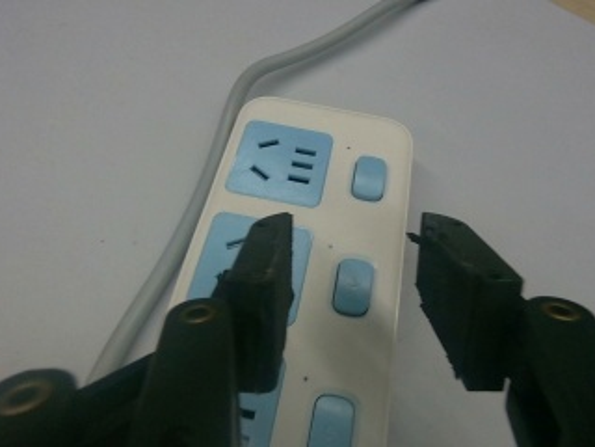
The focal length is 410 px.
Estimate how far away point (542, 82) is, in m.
0.217
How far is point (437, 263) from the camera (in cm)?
8.7
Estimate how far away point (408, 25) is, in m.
0.233
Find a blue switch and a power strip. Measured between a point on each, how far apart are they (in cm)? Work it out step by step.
Blue switch: at (369, 177), depth ≈ 14.5 cm
Power strip: at (317, 161), depth ≈ 14.9 cm
Gap in the image plane ≈ 2.0 cm
Depth gap = 14.9 - 14.5 = 0.4 cm
Distance = √(gap in the image plane² + depth gap²) = √(2.0² + 0.4²) = 2.0 cm
